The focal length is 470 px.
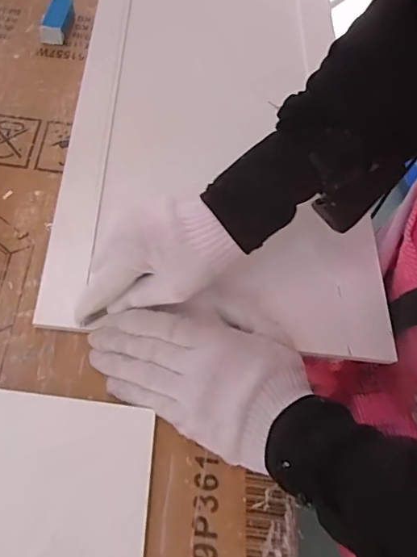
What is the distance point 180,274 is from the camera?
348mm

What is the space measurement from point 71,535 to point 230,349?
189 mm

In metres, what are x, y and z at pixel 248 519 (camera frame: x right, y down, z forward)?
(0.024, 0.164, 0.378)

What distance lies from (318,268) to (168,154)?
0.260 meters

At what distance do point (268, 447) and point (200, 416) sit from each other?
5.0cm

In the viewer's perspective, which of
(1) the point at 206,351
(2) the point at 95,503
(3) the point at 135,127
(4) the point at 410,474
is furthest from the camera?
(3) the point at 135,127

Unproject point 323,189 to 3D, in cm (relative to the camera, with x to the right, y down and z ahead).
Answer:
(8.6, -7.1, 36.8)

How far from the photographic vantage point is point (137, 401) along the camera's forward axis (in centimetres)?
37.5

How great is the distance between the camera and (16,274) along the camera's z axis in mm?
397

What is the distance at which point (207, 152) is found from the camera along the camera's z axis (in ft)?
1.972

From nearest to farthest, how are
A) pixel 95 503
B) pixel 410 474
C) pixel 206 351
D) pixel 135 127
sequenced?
pixel 410 474 → pixel 206 351 → pixel 95 503 → pixel 135 127

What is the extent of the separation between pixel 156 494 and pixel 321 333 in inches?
7.04

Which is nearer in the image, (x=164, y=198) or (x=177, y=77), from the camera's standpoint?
(x=164, y=198)

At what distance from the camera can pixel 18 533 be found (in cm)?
37.7

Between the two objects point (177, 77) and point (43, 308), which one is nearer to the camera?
point (43, 308)

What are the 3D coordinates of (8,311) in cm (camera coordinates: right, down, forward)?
(-17.0, 2.7, 38.6)

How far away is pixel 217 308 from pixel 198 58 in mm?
368

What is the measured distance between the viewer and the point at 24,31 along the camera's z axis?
489 mm

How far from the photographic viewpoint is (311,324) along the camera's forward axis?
1.393 ft

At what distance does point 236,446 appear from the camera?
36.5 centimetres

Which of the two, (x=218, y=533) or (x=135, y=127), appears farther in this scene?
(x=135, y=127)

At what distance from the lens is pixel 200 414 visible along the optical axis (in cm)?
35.5

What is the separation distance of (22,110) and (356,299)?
1.230 feet
